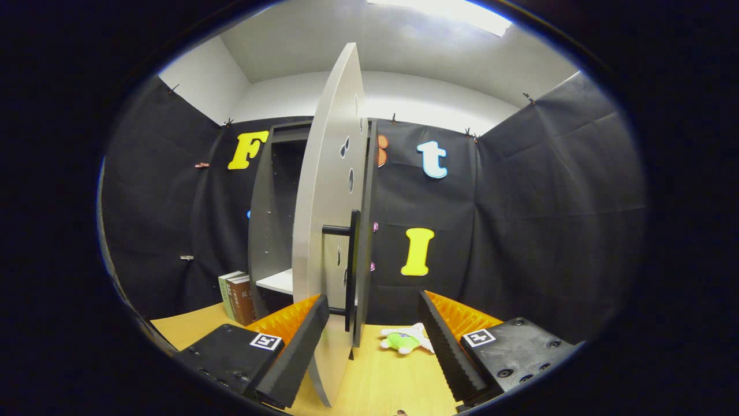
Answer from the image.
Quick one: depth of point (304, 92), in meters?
approximately 1.054 meters
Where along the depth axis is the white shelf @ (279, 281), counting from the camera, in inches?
approximately 22.3 inches
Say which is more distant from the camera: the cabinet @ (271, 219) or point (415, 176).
point (415, 176)
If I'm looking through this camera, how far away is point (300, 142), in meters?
approximately 0.593 meters
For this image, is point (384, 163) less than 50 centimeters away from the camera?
no
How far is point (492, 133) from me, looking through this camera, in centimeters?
approximately 89.8 centimeters
